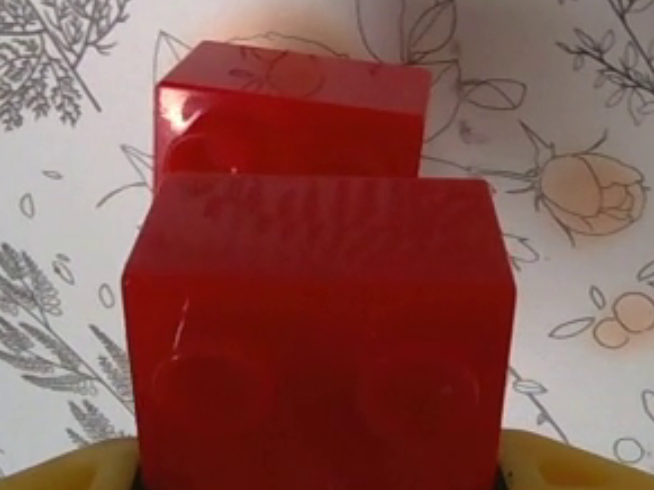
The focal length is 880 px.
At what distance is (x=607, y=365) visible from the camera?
0.574 ft

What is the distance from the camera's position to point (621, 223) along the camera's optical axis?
0.526ft

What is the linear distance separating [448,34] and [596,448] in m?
0.091

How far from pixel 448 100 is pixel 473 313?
0.087m

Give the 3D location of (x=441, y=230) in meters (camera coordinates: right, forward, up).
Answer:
(0.010, 0.080, 0.001)

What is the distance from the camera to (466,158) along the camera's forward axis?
15.9 cm

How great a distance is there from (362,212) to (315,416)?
0.062ft

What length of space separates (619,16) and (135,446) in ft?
0.341

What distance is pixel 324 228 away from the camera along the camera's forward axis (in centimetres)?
8.0

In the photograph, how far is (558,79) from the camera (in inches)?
5.89

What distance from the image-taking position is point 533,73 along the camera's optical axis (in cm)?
15.0

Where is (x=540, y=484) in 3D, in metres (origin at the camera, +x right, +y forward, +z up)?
(0.019, 0.081, -0.021)

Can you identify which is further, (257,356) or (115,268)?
(115,268)

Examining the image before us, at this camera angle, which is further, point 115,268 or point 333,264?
point 115,268

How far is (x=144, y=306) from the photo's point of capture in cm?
7.5

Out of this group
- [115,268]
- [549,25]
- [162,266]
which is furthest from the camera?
[115,268]

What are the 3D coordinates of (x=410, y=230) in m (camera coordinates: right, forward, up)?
(0.007, 0.080, 0.001)

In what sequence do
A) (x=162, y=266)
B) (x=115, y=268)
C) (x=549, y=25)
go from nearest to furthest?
(x=162, y=266), (x=549, y=25), (x=115, y=268)

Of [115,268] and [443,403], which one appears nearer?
[443,403]

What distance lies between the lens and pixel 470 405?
0.077 meters

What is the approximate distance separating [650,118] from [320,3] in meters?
0.060

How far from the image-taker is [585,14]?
5.66 inches
